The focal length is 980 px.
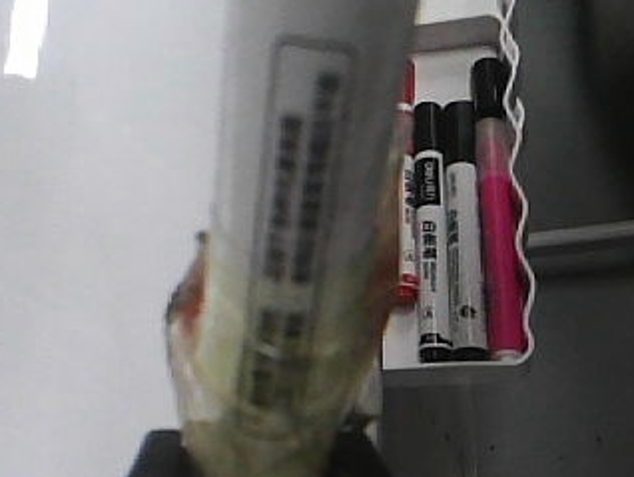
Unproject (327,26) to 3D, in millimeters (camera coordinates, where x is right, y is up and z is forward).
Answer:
(1, 15, 68)

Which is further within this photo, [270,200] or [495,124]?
[495,124]

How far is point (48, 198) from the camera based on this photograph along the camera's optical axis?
0.266 metres

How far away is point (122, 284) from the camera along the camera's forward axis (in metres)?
0.259

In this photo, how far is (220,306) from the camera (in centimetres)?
8.5

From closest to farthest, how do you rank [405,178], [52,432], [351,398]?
1. [351,398]
2. [52,432]
3. [405,178]

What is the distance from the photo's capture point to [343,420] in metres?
0.102

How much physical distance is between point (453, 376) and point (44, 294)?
24.7 centimetres

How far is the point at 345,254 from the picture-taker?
0.269 feet

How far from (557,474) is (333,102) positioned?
1.093 m

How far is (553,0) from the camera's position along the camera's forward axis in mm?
1296

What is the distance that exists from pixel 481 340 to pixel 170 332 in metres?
0.369

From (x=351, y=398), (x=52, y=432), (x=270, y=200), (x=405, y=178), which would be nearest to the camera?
(x=270, y=200)

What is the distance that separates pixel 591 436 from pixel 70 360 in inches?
37.49

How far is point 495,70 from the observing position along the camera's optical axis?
0.537 metres

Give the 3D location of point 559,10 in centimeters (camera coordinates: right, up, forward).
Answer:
(31.1, 29.3, 128.8)

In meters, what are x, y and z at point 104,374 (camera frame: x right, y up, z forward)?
(-0.054, -0.035, 0.248)

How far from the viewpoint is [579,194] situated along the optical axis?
1.180 m

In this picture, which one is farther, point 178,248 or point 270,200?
point 178,248

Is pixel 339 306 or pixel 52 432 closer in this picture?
pixel 339 306

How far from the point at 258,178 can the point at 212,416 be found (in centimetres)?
2.8

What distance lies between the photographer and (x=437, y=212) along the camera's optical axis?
497mm

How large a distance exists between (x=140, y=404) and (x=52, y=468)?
26 millimetres
